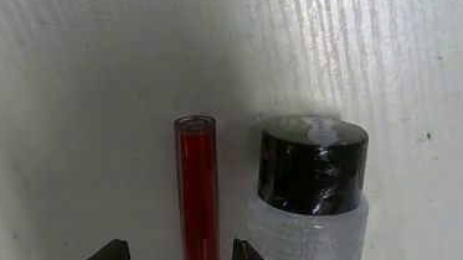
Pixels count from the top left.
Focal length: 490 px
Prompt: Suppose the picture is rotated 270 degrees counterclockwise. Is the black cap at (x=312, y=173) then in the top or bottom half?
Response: bottom

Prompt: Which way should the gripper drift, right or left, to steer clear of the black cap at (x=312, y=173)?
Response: left

